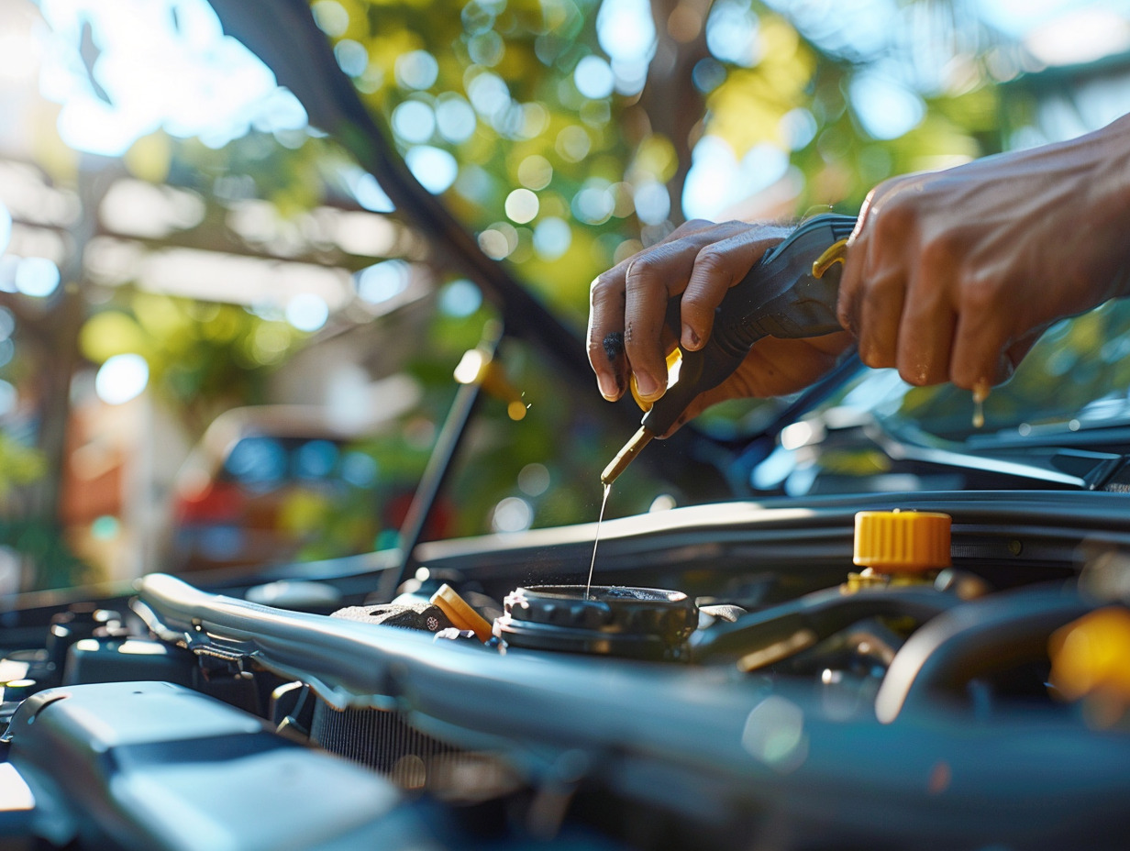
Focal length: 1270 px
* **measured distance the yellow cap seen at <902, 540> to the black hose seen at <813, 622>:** 8.7 cm
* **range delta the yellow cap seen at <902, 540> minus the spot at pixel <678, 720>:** 17.7 cm
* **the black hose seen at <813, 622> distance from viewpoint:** 62.6 cm
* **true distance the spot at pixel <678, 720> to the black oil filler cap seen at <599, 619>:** 16.0 cm
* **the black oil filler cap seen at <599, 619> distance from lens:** 65.9 cm
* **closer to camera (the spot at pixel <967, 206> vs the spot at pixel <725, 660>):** the spot at pixel <725, 660>
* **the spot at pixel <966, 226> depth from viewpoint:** 77.5 cm
